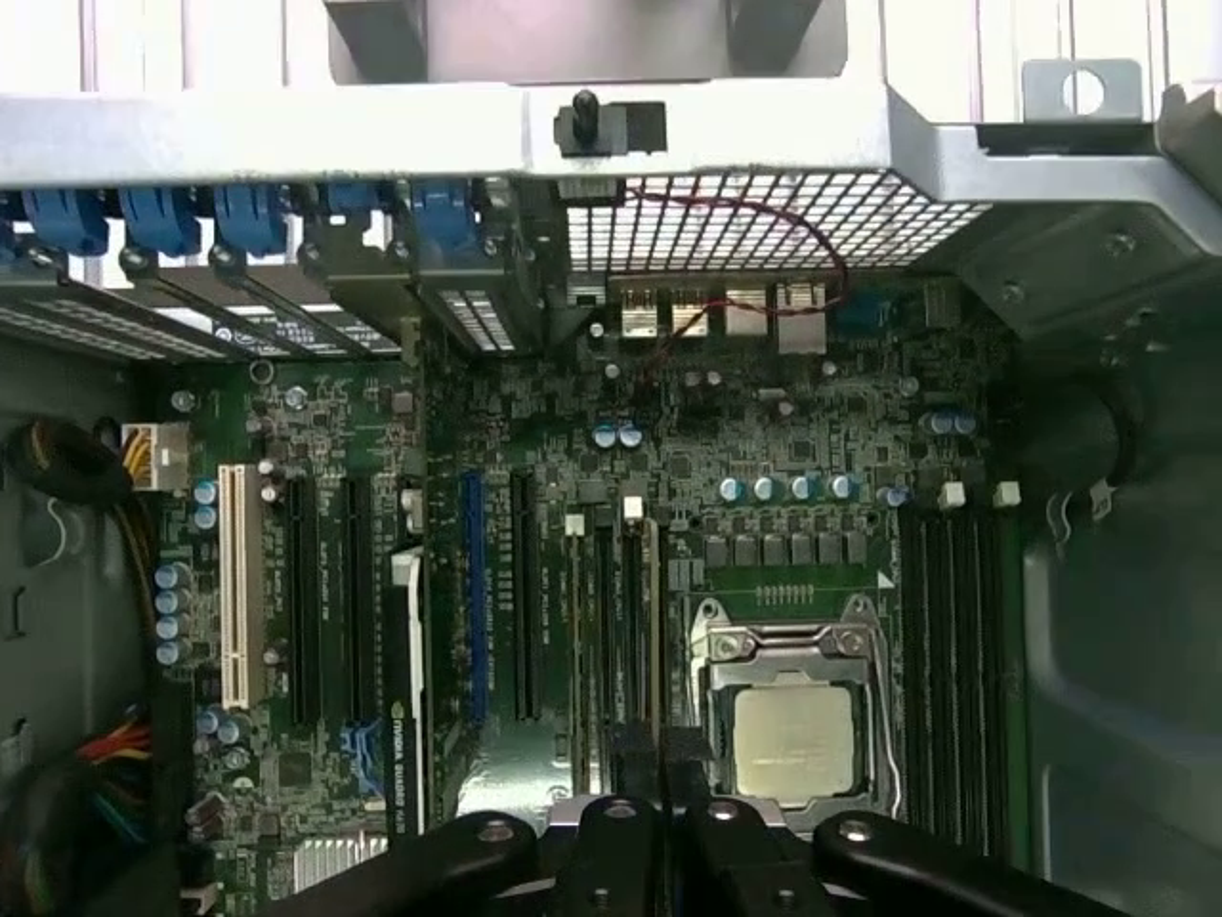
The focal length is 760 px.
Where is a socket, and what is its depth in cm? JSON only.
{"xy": [791, 734], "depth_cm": 27.3}
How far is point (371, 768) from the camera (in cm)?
27.1
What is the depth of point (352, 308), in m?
0.195
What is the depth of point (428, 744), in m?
0.208
